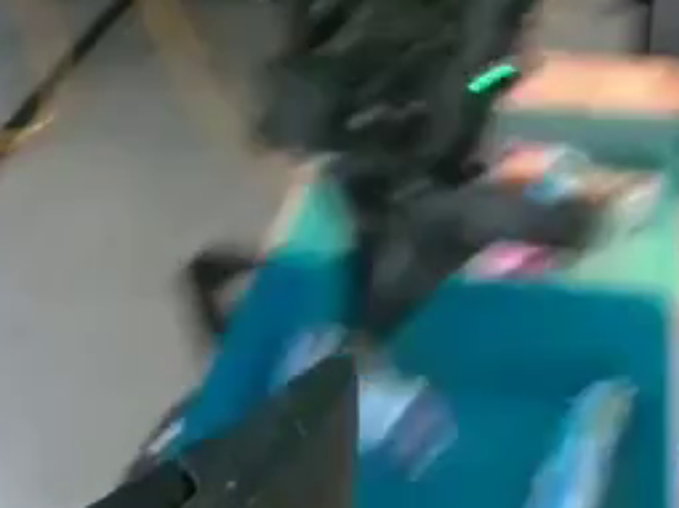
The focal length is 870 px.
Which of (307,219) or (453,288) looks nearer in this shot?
(453,288)

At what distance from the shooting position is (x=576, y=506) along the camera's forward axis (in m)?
0.445

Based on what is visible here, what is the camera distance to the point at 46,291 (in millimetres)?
1889

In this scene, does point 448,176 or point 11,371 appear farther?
point 11,371

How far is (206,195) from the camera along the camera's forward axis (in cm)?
207.3

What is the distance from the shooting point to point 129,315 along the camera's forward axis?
1.804m

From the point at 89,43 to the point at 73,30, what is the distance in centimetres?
12.5

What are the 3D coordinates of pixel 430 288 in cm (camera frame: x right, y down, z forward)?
(4.3, 1.6, 40.0)

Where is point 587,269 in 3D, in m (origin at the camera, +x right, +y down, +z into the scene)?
(0.173, 0.011, 0.587)

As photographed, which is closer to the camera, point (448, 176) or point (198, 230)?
point (448, 176)

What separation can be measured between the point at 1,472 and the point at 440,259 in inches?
54.19

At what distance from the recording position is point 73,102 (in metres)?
2.449

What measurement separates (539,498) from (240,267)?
24.2cm

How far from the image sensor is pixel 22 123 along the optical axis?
94.81 inches

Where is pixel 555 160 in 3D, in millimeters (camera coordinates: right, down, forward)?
(165, -71, 645)

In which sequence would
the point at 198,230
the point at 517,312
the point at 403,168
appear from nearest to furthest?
the point at 403,168 < the point at 517,312 < the point at 198,230

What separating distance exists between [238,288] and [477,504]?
209mm

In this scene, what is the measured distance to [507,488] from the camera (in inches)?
19.16

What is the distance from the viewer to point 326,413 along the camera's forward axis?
8.7 centimetres

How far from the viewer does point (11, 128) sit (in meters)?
2.392

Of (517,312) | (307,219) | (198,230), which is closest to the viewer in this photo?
(517,312)

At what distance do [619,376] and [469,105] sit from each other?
243 mm

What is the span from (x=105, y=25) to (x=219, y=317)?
2.409 meters
